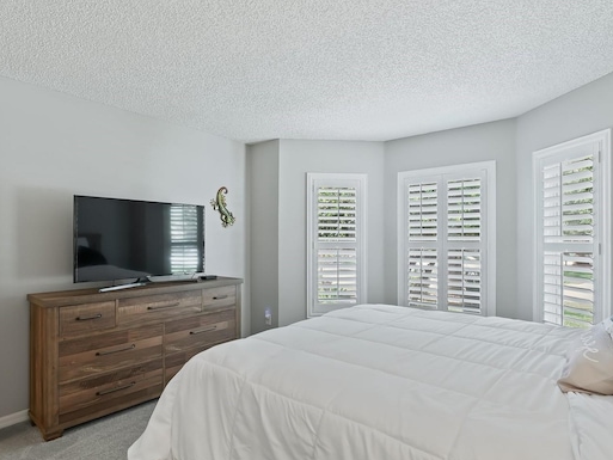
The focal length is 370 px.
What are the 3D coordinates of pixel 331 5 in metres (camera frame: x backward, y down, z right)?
(-1.88, -1.13, 0.12)

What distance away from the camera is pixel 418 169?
4265mm

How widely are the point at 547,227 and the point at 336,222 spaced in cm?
212

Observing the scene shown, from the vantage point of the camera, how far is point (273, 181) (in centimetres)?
445

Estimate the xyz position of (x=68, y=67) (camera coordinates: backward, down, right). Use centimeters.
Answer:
(-256, -113, -165)

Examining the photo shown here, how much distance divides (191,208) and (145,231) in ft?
1.71

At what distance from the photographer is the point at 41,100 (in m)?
2.86

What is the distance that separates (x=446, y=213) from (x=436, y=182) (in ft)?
1.20

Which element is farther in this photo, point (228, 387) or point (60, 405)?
point (60, 405)

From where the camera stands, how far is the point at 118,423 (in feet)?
8.75

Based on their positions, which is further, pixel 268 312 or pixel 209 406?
pixel 268 312

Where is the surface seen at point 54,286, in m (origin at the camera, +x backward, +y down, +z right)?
(-2.93, 0.45, -2.02)

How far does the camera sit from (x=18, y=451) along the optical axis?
231 centimetres

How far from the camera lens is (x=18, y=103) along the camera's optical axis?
275cm

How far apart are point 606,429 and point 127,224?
10.3ft

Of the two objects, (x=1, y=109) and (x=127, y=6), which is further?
(x=1, y=109)

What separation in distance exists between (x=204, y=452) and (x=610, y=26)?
298cm

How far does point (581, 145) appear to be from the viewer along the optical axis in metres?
2.91

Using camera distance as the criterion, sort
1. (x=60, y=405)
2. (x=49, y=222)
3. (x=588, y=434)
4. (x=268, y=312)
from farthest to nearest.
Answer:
(x=268, y=312) → (x=49, y=222) → (x=60, y=405) → (x=588, y=434)

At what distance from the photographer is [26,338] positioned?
2.76m

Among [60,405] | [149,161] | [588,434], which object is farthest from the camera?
[149,161]

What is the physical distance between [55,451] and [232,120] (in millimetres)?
2996

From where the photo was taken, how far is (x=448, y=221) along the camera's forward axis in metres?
4.06
